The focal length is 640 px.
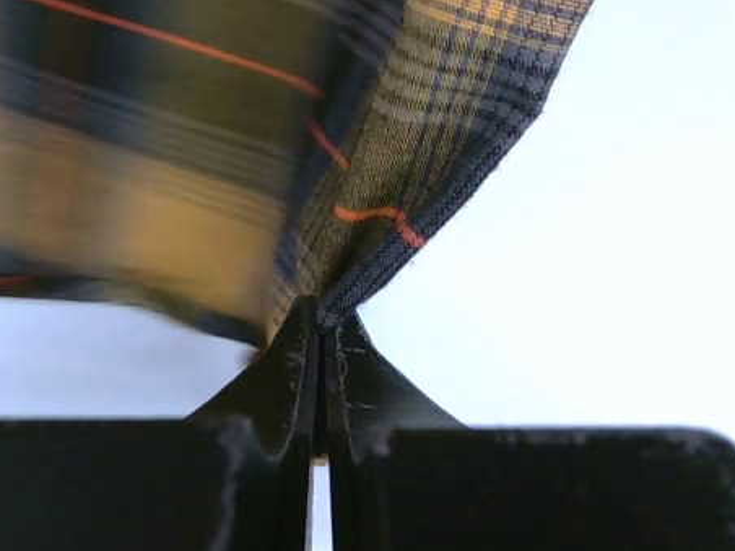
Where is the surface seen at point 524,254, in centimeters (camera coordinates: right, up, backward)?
(5.4, 0.8, -21.1)

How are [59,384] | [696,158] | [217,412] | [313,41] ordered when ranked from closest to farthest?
1. [217,412]
2. [313,41]
3. [696,158]
4. [59,384]

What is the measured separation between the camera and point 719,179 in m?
0.199

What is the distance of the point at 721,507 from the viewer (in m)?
0.029

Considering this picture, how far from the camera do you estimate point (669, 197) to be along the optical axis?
7.93 inches

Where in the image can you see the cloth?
(132, 38)

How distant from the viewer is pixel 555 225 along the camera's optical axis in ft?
0.673

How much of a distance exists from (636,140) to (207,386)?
7.02 inches

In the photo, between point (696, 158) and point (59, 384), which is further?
point (59, 384)

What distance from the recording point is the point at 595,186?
0.649ft

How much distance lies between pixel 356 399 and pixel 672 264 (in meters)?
0.174

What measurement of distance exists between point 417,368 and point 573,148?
9.9 centimetres

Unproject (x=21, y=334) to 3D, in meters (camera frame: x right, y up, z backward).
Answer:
(-0.135, -0.023, -0.224)

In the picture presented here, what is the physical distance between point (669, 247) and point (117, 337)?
0.669ft

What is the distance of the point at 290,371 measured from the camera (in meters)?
0.090

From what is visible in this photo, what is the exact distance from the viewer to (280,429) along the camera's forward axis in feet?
0.226

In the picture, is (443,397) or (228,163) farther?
(443,397)

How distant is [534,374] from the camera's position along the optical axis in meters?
0.238
